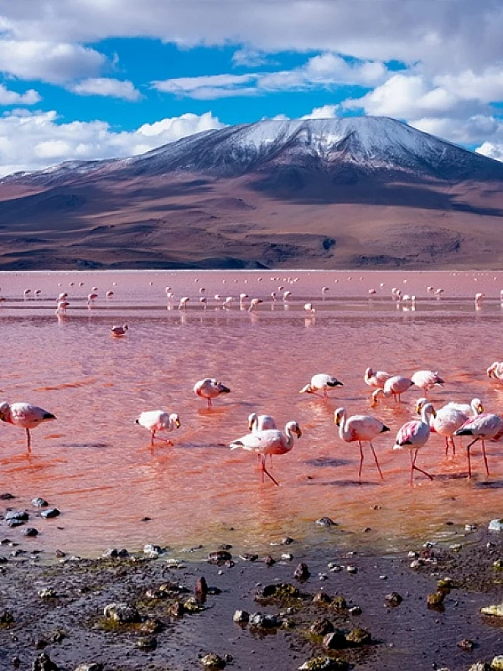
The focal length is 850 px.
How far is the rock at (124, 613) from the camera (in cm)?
591.0
